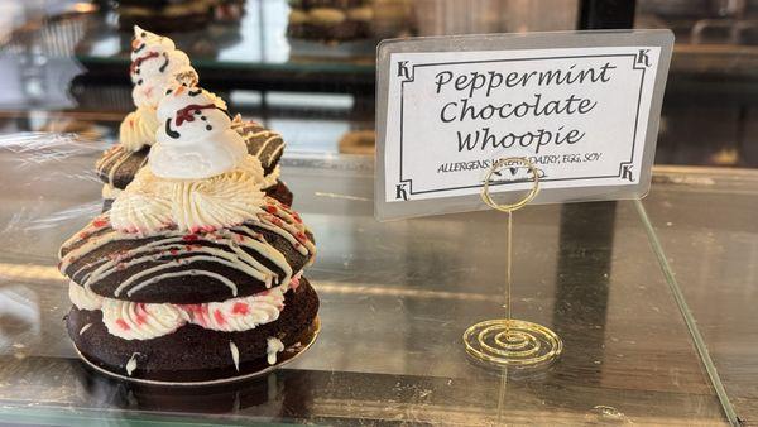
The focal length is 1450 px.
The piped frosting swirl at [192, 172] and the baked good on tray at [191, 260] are thirty-one millimetres apart.
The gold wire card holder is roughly thirty-two millimetres across.
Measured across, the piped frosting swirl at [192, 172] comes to forty-eight millimetres.
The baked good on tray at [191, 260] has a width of eighty-six millimetres.
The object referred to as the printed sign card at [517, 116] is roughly ninety-nine millimetres long.
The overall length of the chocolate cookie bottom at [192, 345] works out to seventy-nine millimetres.
